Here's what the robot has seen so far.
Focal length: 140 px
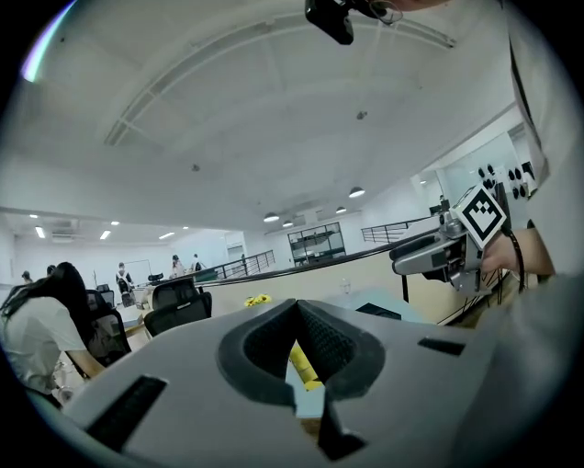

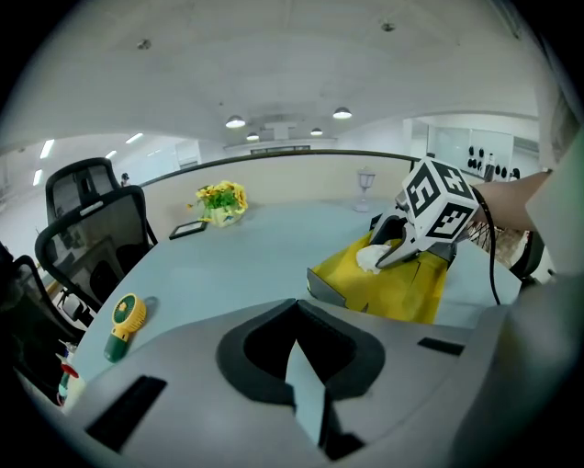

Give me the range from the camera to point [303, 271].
1 ft
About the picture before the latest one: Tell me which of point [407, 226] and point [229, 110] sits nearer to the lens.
point [229, 110]
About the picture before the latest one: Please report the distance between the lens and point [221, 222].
14 ft
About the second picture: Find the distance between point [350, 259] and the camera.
1 ft
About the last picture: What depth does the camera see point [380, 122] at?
11 ft
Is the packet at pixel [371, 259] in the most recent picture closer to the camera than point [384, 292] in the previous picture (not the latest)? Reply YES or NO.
YES
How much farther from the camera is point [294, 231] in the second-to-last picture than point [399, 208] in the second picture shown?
23 ft
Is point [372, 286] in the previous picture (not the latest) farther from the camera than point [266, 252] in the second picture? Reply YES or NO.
YES
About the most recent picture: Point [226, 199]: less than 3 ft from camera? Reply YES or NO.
YES
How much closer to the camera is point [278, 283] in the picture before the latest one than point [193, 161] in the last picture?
10 ft
